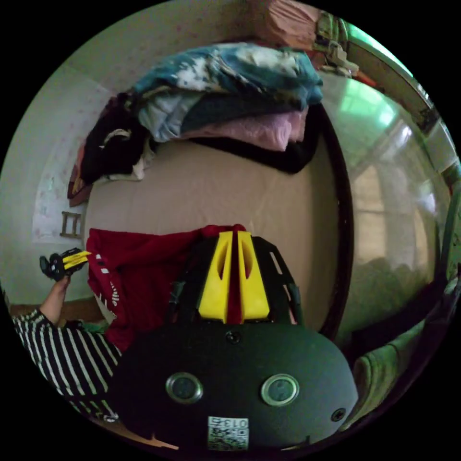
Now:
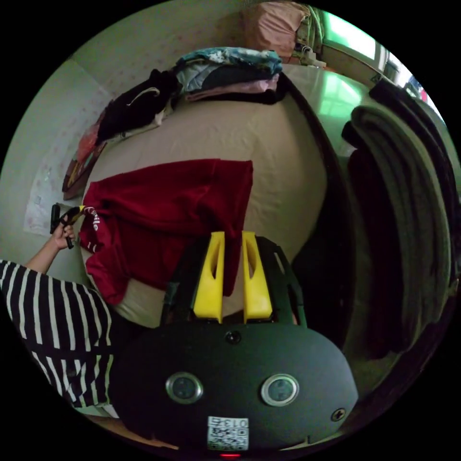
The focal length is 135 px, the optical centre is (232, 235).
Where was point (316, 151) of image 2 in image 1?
[330, 289]
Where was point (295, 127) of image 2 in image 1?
[318, 238]
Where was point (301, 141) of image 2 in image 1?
[317, 270]
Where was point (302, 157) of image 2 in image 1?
[308, 298]
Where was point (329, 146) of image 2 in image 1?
[341, 314]
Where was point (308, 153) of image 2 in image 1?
[318, 292]
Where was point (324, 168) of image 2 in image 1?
[327, 313]
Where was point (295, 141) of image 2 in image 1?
[309, 272]
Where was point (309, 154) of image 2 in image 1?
[319, 293]
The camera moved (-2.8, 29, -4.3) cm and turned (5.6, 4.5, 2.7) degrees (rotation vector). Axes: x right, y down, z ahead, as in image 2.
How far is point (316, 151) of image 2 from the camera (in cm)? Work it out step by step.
Match in image 1: (330, 289)
Lens distortion: too large to triangulate
Depth by eye: about 23.4 cm
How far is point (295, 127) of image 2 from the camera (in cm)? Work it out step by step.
Match in image 1: (318, 238)
Lens distortion: too large to triangulate
Depth by eye: about 25.3 cm
